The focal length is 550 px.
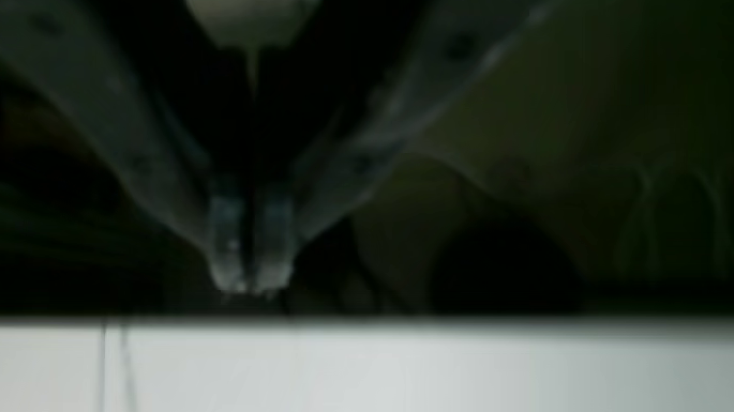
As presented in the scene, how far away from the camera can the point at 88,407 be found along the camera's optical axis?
0.784ft

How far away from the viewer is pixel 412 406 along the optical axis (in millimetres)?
243

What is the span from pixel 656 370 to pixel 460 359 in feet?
0.226

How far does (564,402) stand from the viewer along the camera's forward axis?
24.6cm

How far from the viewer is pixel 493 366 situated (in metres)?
0.247

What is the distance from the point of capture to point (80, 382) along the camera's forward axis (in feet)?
0.788

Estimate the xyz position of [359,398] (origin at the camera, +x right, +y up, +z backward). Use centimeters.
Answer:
(-0.3, -8.2, -24.3)

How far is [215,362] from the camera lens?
0.242m

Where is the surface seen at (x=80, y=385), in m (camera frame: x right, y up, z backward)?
(-0.130, -0.084, -0.240)

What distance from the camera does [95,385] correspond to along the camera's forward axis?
240 millimetres

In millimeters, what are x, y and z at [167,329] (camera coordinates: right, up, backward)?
(-91, -58, -243)

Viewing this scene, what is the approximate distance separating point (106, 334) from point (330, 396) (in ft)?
0.351

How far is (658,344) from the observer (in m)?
0.250

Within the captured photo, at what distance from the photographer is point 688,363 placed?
250 mm
